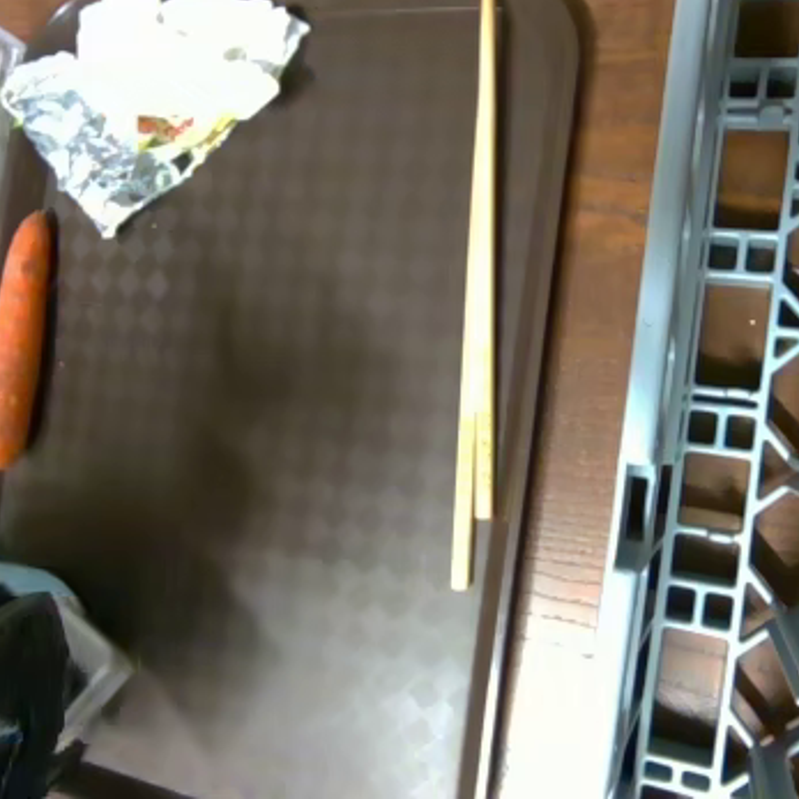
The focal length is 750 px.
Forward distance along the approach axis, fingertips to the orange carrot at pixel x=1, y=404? It's 26.0 centimetres.
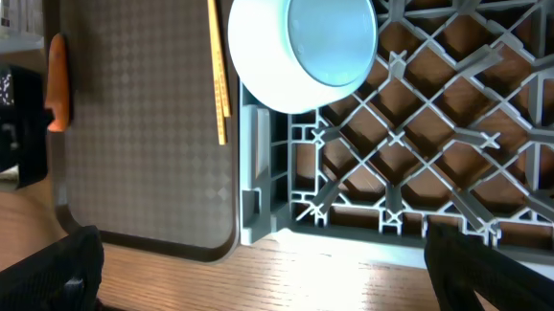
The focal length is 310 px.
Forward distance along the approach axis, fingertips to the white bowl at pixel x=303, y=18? It's 13.9 centimetres.
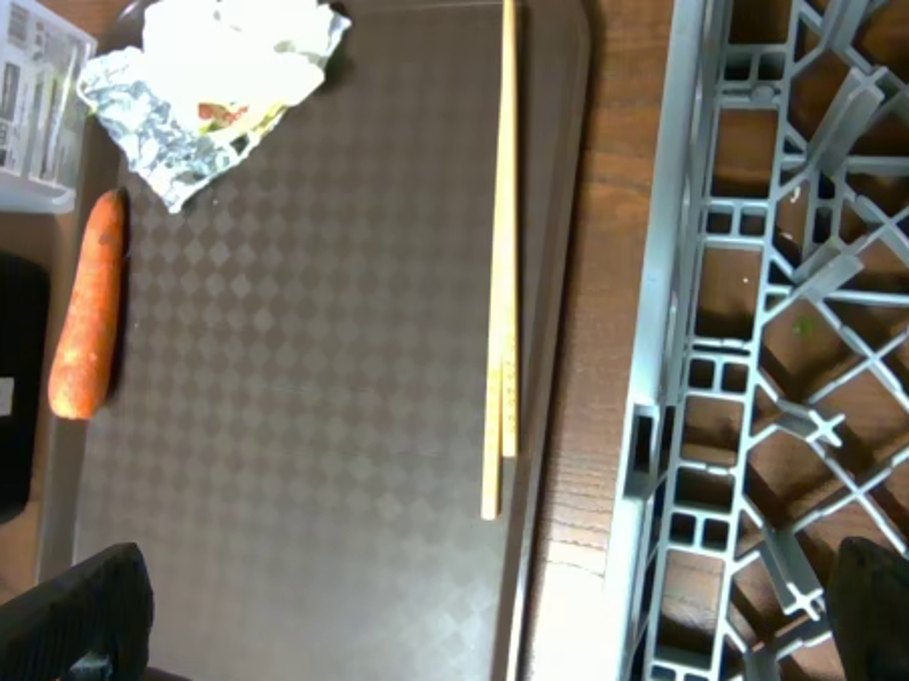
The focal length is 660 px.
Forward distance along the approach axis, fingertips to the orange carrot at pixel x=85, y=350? It's 26.4 centimetres.
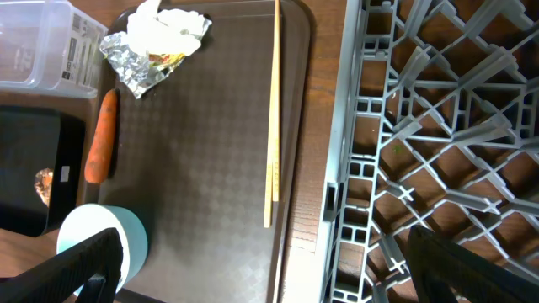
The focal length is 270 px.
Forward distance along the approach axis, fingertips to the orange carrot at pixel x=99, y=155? It's 26.3 centimetres.
